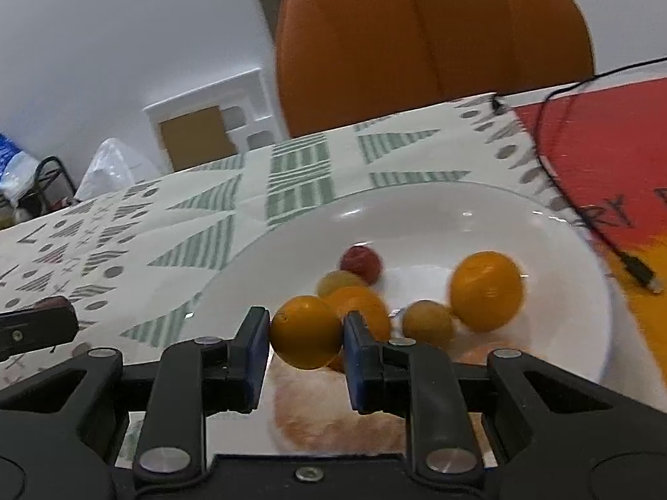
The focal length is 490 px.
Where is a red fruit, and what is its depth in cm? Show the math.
Position in the image: (362, 262)
Opposite edges: (344, 253), (381, 272)
Size in pixels = sqrt((381 - 344)**2 + (272 - 253)**2) = 42 px
Physical size ~ 2.3 cm
Depth = focal length * physical size / size in pixels = 490 * 2.3 / 42 = 26.8 cm
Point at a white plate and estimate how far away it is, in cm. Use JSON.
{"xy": [420, 229], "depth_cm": 27.2}
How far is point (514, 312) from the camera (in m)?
0.201
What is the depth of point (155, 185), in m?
0.517
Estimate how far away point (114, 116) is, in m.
1.737
